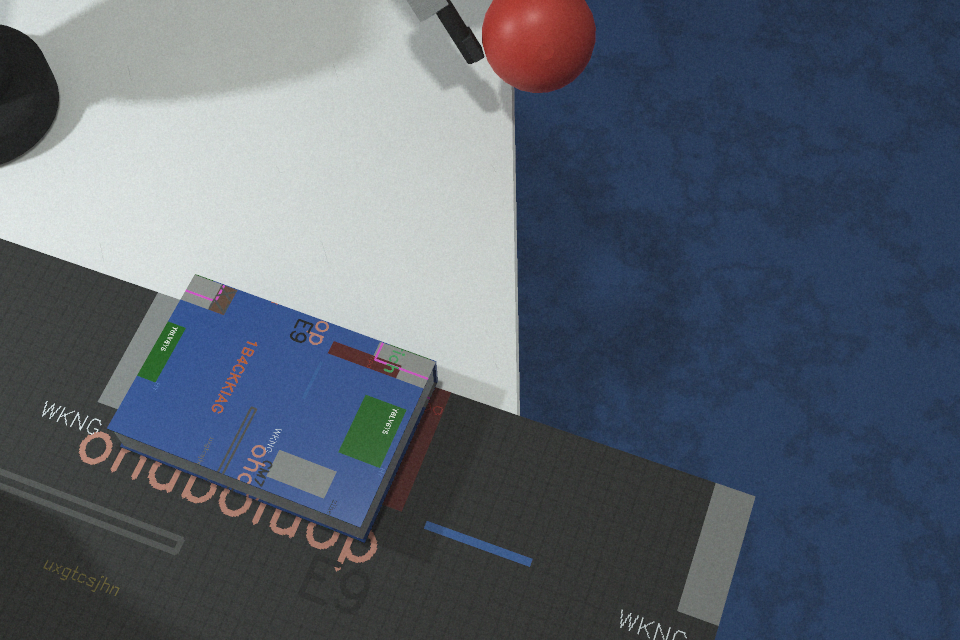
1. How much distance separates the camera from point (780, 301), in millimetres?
1744 mm.
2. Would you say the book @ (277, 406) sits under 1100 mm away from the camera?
Yep.
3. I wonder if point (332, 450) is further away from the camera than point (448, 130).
Nope.
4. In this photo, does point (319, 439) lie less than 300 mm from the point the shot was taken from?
Nope.
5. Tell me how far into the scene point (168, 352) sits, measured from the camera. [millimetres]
806 mm.
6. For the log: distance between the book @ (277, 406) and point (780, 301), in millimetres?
1105 mm.
